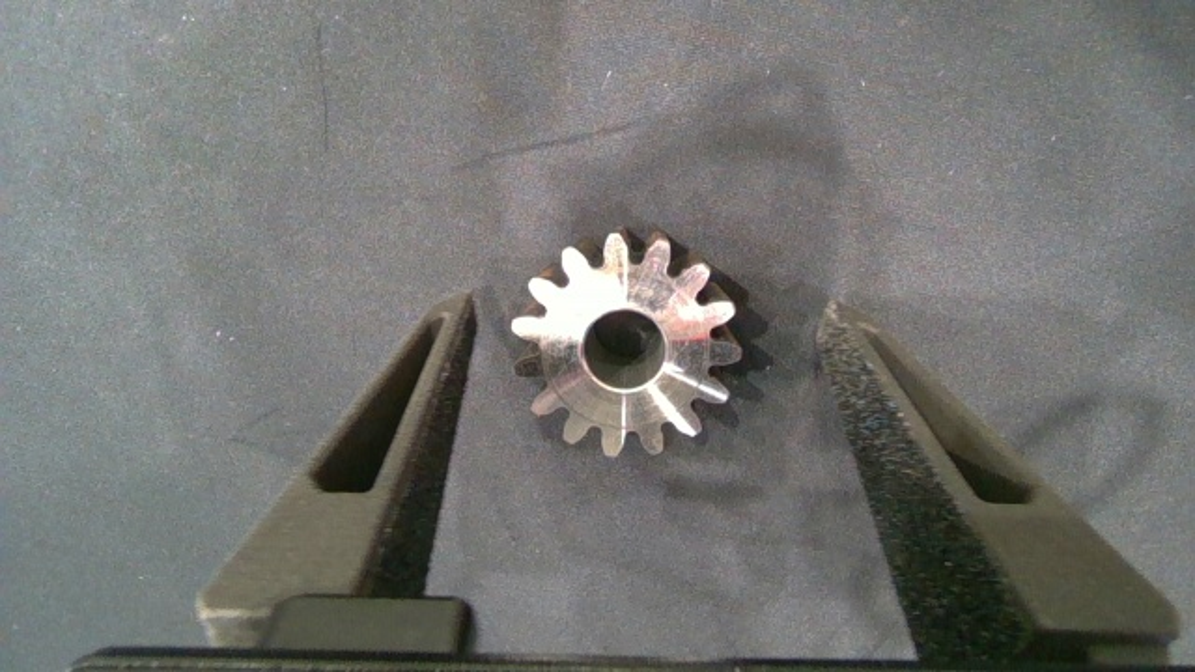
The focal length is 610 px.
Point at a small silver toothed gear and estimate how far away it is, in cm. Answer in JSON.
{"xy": [645, 389], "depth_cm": 11.1}
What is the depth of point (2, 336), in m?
0.14
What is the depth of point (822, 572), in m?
0.15
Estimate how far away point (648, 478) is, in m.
0.14
